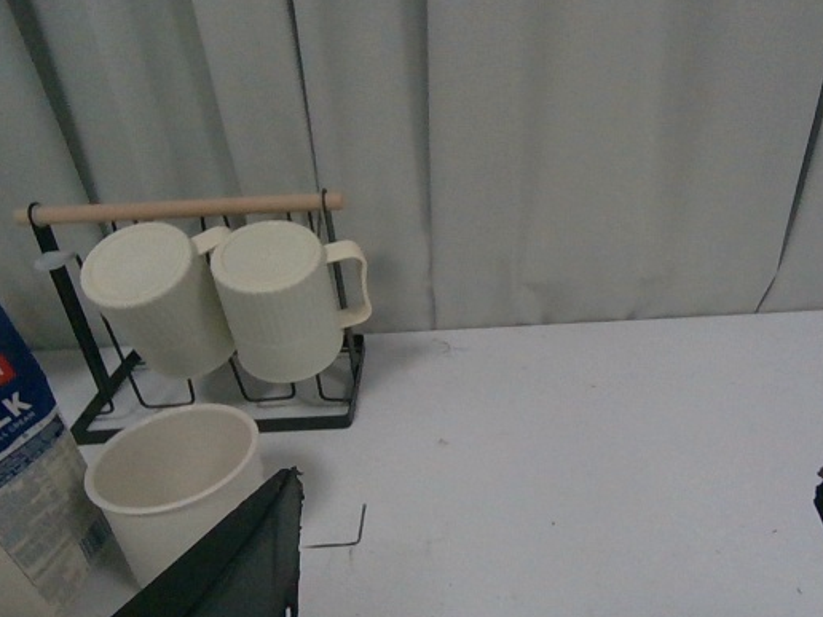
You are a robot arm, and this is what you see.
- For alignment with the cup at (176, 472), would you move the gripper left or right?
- Left
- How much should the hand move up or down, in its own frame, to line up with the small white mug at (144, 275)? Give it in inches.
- Down by 4.4 inches
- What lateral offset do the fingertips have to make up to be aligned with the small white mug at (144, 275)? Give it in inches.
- Left by 9.4 inches
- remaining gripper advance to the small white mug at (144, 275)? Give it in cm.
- 30.9 centimeters
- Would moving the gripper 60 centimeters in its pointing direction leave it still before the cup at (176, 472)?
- Nope
